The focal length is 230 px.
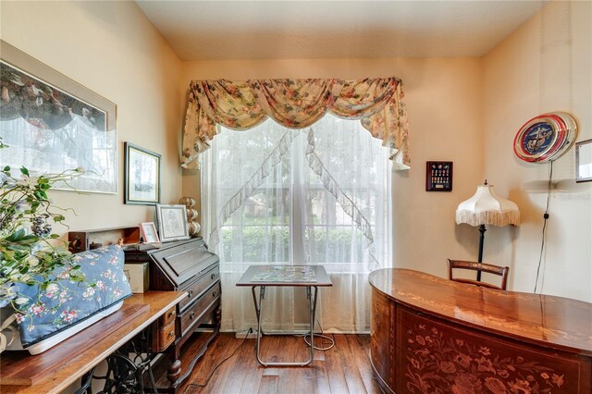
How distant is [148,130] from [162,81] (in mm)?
551

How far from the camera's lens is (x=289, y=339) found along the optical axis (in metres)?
2.33

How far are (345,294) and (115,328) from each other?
6.48 feet

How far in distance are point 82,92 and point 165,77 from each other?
39.7 inches

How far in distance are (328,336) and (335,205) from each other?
135 centimetres

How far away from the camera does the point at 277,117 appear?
2346 millimetres

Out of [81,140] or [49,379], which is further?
[81,140]

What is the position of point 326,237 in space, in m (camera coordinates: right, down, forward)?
(0.32, 0.42, 2.45)

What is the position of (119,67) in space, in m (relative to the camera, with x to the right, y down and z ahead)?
(-1.27, -0.93, 1.68)

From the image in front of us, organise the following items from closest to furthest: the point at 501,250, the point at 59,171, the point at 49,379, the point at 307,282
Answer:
1. the point at 49,379
2. the point at 59,171
3. the point at 307,282
4. the point at 501,250

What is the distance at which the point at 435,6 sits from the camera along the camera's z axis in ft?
6.05

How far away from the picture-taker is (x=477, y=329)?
1146 mm

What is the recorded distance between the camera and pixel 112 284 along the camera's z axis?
48.0 inches

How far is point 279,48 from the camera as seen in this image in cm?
233

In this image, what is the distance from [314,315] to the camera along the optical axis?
2422 millimetres

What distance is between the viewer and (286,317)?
243 cm

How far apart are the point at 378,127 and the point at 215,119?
165 centimetres

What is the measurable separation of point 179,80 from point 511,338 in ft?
10.7

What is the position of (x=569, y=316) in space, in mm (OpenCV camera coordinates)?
(1418, 621, 1212)

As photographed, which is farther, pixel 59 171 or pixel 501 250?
pixel 501 250

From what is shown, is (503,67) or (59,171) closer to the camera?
(59,171)

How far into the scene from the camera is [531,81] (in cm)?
200

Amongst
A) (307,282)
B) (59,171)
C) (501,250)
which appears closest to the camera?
(59,171)
